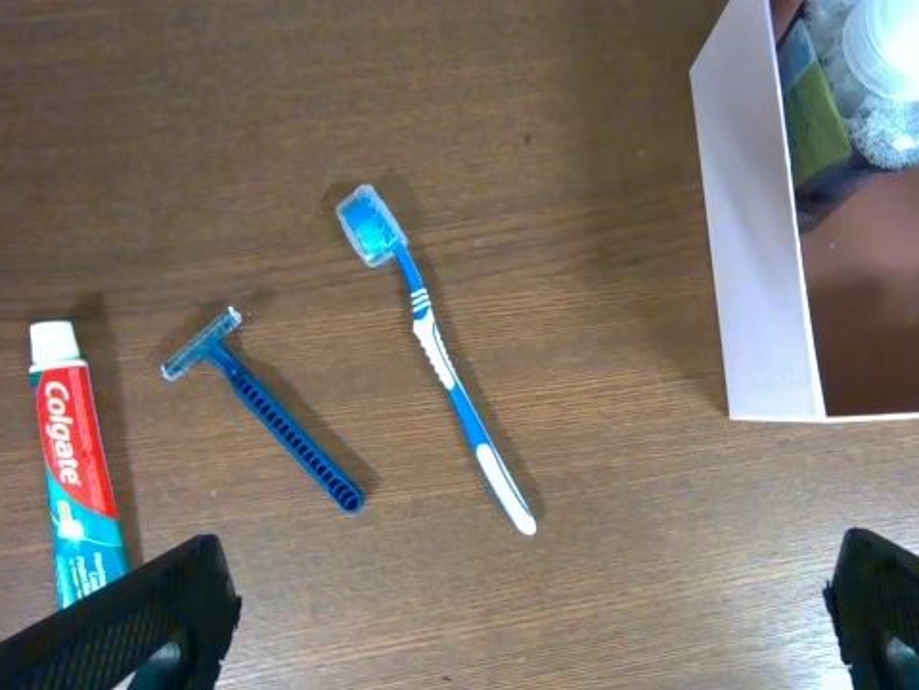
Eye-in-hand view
(1) which direction does the blue-and-white toothbrush at [368, 221] need to be dragged to reach the toothpaste tube at [90, 556], right or left?
Solution: left
(2) Which is it in the photo: is the blue-and-white toothbrush at [368, 221] to the left or to the right of the blue razor at [205, 347]?
Solution: right
